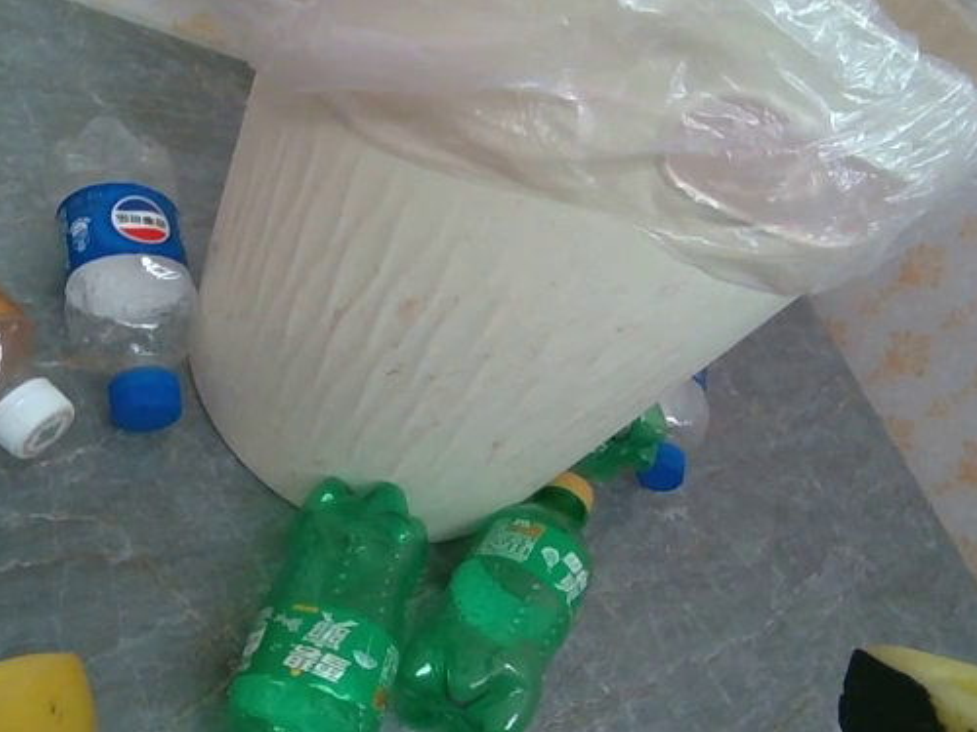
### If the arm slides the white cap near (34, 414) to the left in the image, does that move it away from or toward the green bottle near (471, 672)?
away from

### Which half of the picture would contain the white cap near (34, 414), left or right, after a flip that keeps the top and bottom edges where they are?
right

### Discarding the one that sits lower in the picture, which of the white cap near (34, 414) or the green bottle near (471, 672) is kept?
the white cap

